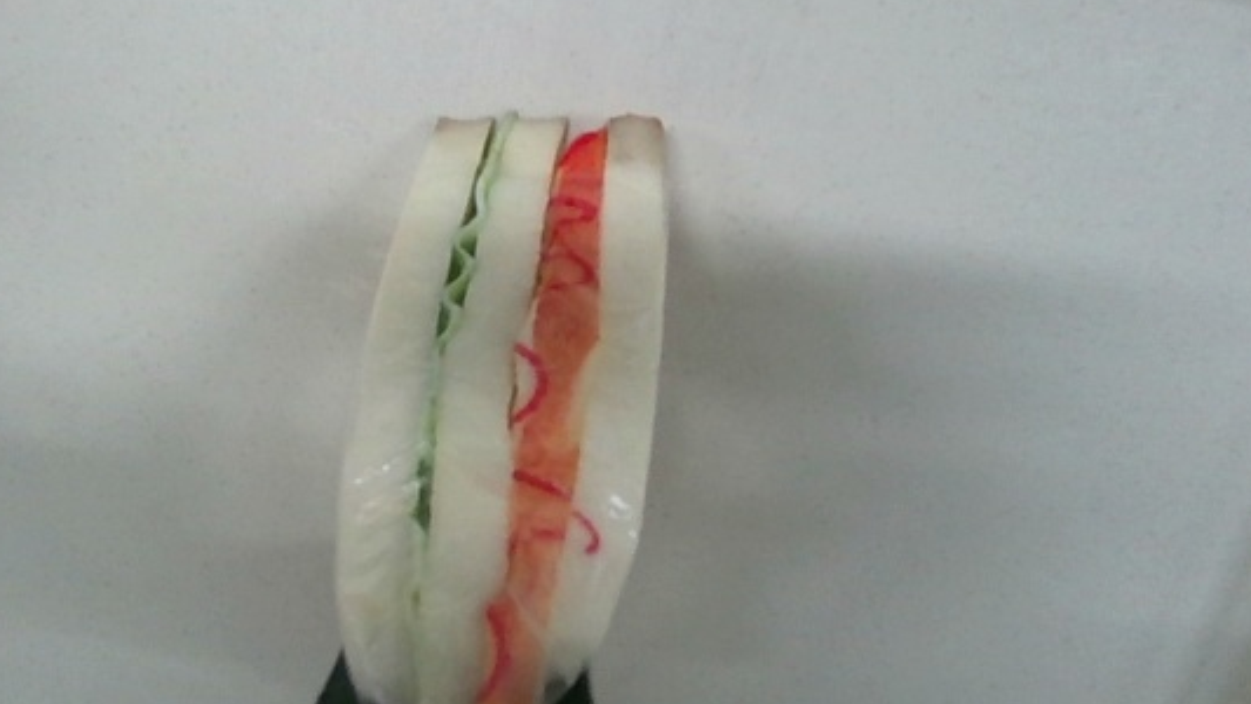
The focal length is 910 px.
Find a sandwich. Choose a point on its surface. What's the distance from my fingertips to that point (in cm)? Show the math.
Where the fingertips would meet: at (471, 669), depth: about 16.3 cm
Sandwich: at (512, 463), depth: about 13.2 cm
Forward = object depth - fingertip depth = 13.2 - 16.3 = -3.1 cm
Right of the fingertips: about 0.8 cm
Down from the fingertips: about -4.0 cm
Straight-line distance = sqrt(forward^2 + right^2 + down^2) = sqrt((-3.1)^2 + 0.8^2 + (-4.0)^2) = 5.1 cm
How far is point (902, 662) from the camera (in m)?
0.23
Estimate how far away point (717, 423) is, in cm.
20.8
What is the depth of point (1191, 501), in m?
0.21
